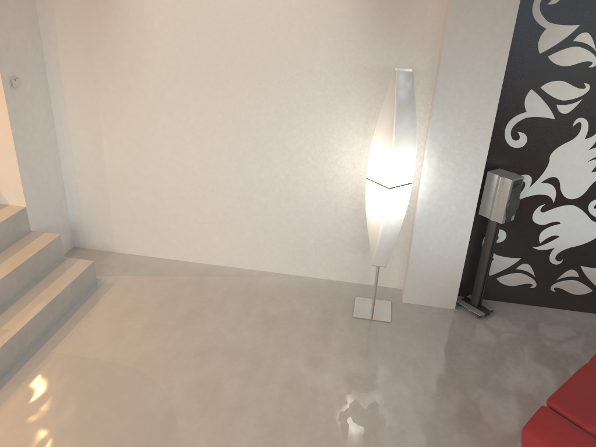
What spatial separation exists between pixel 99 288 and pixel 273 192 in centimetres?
155

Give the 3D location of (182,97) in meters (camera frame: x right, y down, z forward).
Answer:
(-0.86, -0.94, 3.86)

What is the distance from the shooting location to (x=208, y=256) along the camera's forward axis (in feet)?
14.5

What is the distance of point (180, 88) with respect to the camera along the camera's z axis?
384cm

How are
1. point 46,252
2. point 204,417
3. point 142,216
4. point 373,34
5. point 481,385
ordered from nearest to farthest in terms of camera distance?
point 204,417
point 481,385
point 373,34
point 46,252
point 142,216

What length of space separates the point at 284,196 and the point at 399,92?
129 centimetres

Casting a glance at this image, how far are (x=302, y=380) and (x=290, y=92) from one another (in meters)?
1.98

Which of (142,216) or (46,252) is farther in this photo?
(142,216)

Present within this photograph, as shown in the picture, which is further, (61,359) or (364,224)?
(364,224)

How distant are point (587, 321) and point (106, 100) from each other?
4056 millimetres

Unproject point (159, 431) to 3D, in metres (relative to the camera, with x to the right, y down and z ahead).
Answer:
(-0.75, 1.13, 2.80)

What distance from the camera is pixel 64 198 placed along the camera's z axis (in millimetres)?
4388

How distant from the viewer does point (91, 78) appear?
392 cm

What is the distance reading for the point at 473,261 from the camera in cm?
402

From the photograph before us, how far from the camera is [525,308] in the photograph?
4.05 meters

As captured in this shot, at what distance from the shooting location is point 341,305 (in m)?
3.98

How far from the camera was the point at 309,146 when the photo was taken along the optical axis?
12.7 ft

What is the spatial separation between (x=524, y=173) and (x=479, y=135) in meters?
0.53

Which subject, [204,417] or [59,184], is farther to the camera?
[59,184]

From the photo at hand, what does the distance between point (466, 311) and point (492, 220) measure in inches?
30.1

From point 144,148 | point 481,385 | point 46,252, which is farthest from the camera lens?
point 144,148

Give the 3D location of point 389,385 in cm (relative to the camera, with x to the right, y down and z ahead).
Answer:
(57, 101, 320)

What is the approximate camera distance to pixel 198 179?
13.5 ft
